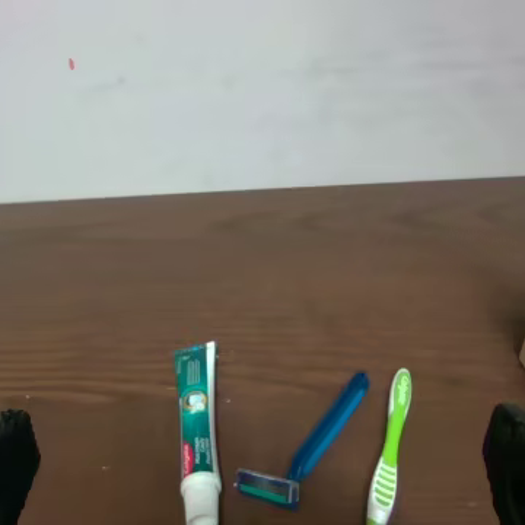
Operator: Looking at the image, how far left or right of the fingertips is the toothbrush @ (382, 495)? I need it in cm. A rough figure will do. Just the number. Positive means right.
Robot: 7
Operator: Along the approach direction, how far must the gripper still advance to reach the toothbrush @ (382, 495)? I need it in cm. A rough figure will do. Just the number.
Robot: 10
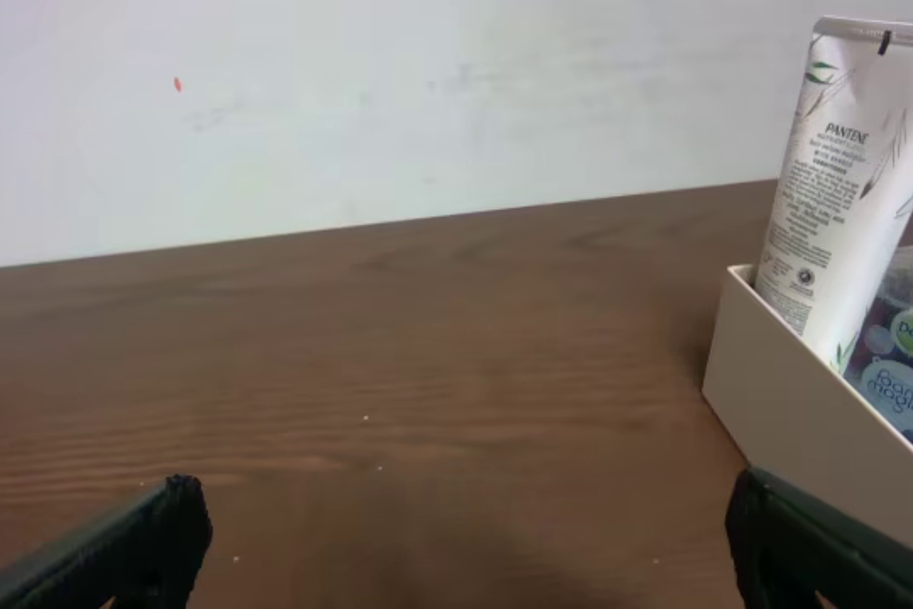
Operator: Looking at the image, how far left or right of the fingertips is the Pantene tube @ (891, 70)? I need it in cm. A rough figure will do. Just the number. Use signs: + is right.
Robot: 16
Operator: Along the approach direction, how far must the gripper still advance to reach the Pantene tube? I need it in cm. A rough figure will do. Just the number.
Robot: 15
